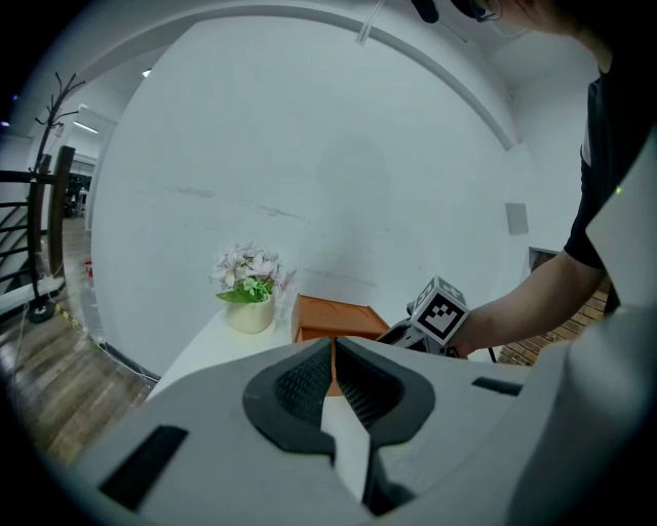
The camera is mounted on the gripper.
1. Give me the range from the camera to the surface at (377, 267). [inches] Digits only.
21.8
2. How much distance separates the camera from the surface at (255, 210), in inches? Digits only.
17.4
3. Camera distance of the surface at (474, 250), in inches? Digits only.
25.7
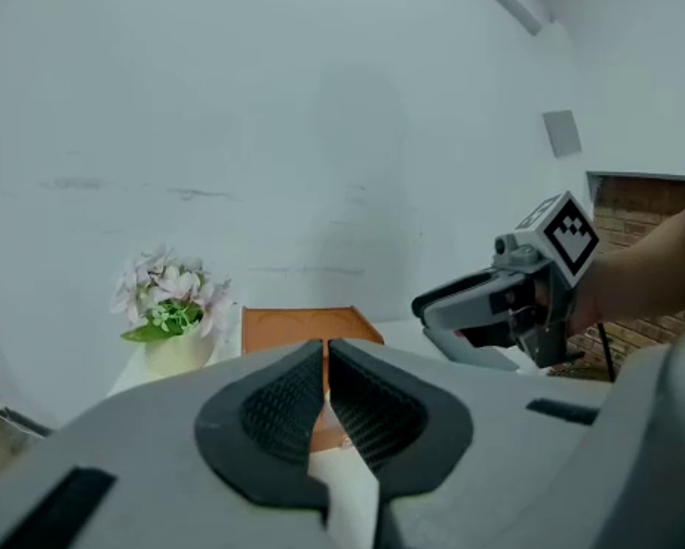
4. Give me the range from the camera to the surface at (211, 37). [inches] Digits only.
10.4
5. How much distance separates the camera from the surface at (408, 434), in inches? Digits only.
2.6
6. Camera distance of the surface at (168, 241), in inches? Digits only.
15.4
